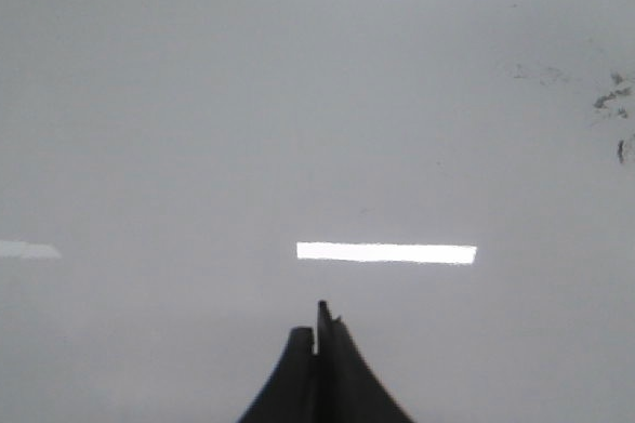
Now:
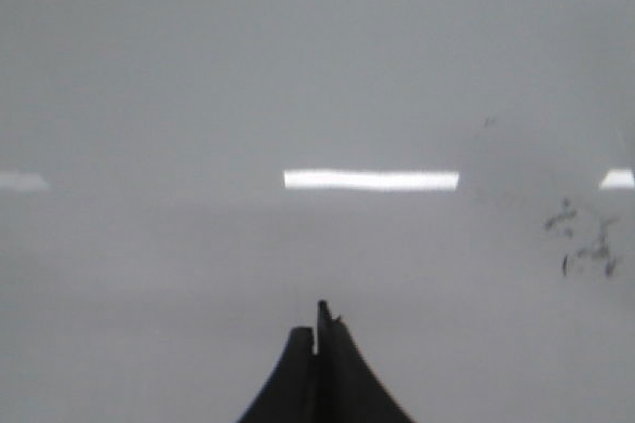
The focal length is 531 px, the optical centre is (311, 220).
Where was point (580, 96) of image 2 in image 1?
out of view
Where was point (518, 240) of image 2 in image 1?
[564, 123]
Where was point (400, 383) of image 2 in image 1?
[432, 292]
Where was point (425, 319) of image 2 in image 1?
[460, 215]
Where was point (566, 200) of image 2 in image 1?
[617, 76]
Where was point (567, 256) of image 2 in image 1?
[622, 142]
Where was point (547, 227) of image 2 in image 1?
[598, 108]
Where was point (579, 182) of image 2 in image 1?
[628, 58]
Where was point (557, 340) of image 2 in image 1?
[620, 238]
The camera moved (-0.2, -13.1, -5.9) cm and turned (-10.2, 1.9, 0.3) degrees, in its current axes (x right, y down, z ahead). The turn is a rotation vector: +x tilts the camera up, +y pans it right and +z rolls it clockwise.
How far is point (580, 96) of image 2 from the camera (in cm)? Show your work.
Match in image 1: out of view, so can't triangulate
Depth by eye ≈ 36.8 cm
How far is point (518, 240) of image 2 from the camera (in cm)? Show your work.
Match in image 1: (564, 123)
Lens distortion: small
Corrected for the turn = (564, 123) rotated by (10.2, -1.9, -0.3) degrees = (554, 22)
Shift in y = 22 - 240 = -218 px
Pixels from centre = 22 - 220 = -198 px
Depth = (focal length × move down - pixels from centre × move ahead) / shift = (531 × (-13.1) - (-198) × (-5.9)) / (-218) = (-6956.1 - 1168.2) / (-218) = -8124.3 / (-218) = 37.3 cm
